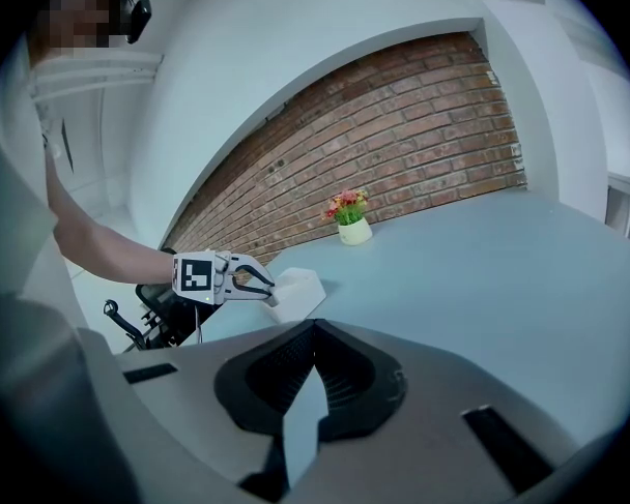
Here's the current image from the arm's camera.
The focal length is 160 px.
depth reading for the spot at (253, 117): 53.5 cm
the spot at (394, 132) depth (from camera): 47.2 cm
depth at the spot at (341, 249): 56.4 cm
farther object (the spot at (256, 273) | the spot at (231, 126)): The spot at (231, 126)
